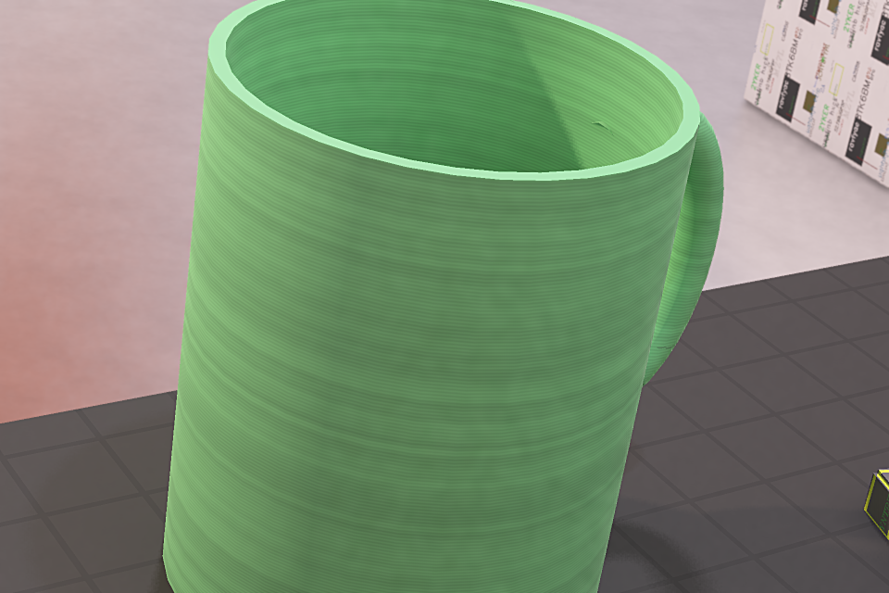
Comparing the mug at (427, 295) with pixel (298, 69), the nearer to the camera is the mug at (427, 295).
Of the two, pixel (610, 132) and pixel (92, 21), the farther is pixel (92, 21).
Pixel (537, 0) lies at roughly 128.1 inches from the camera.
Looking through the camera, pixel (583, 82) is about 15.4 inches away.
The vector from the mug at (427, 295) to pixel (583, 82) has a length of 3.2 inches.
The estimated distance from pixel (92, 21) to pixel (288, 510) is 103.3 inches.
The distance between the camera and pixel (288, 510) comes out to 13.9 inches.
